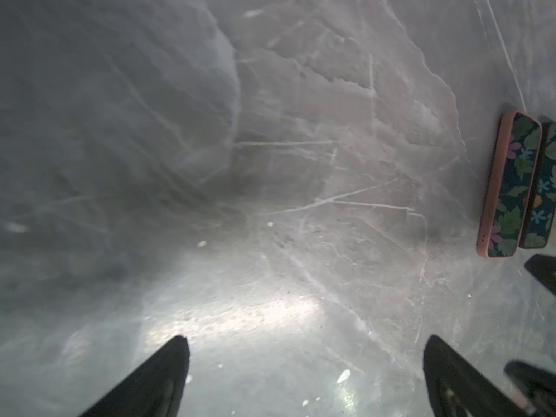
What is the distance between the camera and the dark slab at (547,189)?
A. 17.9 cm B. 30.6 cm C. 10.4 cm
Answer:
B
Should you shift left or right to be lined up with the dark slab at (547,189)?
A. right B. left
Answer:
A
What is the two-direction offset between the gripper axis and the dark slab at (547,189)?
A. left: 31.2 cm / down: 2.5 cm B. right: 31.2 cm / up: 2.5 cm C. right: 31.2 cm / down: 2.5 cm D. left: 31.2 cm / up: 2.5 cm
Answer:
C
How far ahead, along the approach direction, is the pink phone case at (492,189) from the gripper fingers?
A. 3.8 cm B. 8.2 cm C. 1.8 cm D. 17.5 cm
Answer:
D
